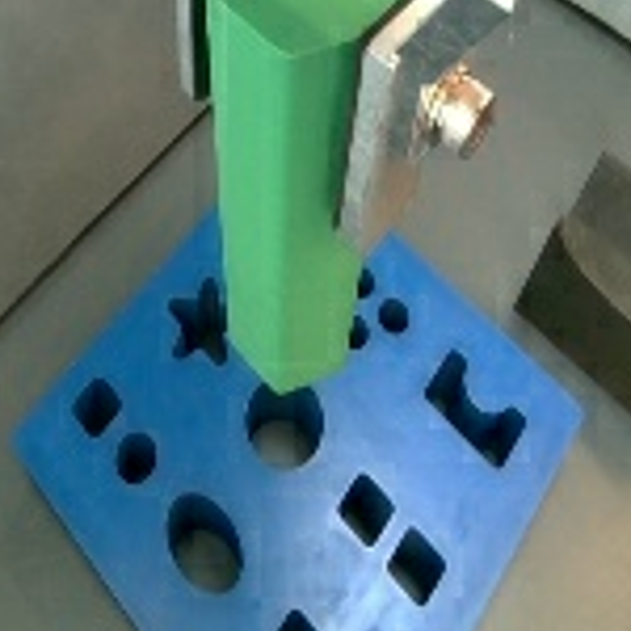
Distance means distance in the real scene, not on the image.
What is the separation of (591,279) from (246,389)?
20.9 cm

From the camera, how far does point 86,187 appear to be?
1.461ft

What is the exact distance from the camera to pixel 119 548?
33.0 centimetres

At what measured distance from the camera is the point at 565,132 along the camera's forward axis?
0.53 metres

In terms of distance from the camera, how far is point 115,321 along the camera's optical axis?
0.38 metres

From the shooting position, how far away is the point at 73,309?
43.4 cm

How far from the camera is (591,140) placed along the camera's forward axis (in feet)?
1.73

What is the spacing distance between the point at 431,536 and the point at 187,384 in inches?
5.63

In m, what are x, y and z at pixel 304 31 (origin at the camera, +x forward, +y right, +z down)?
(0.118, -0.002, -0.039)

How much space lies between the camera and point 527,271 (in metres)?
0.48

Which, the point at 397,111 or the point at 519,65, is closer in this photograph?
the point at 397,111

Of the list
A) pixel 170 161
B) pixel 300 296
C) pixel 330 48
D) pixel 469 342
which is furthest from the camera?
pixel 170 161

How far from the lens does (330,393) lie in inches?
14.70

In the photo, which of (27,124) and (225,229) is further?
(27,124)

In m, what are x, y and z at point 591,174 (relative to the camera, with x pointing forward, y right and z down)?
(0.480, 0.193, -0.075)

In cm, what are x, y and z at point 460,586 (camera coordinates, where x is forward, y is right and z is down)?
(34.1, 7.1, 10.0)

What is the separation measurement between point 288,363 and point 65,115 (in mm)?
310

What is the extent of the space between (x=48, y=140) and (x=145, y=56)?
86 mm

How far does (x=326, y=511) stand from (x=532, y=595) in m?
0.13

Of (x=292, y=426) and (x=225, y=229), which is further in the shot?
(x=292, y=426)

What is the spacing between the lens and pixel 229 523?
1.140ft

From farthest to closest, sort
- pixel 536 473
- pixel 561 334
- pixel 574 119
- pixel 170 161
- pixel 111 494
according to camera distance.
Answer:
pixel 574 119 > pixel 170 161 > pixel 561 334 > pixel 536 473 > pixel 111 494

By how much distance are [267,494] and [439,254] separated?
19.8 cm
